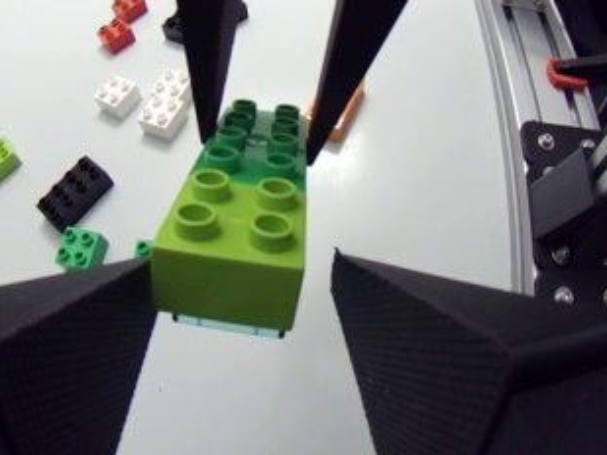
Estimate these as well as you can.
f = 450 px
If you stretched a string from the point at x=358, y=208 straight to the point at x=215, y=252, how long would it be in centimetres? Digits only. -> 25
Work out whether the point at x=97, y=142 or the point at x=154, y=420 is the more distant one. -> point at x=97, y=142
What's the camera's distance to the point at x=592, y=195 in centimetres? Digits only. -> 22
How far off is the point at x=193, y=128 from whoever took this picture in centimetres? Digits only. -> 37
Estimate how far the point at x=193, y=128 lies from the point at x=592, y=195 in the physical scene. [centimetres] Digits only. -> 31
